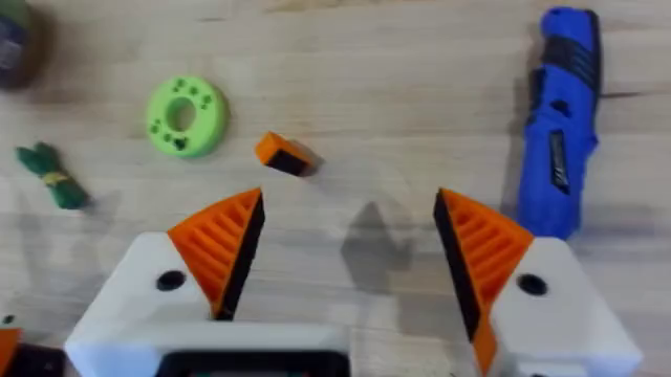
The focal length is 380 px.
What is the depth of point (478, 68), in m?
0.363
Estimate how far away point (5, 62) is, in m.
0.443
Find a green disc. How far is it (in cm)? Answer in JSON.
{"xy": [185, 90], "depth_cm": 40.9}
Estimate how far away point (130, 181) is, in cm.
43.7
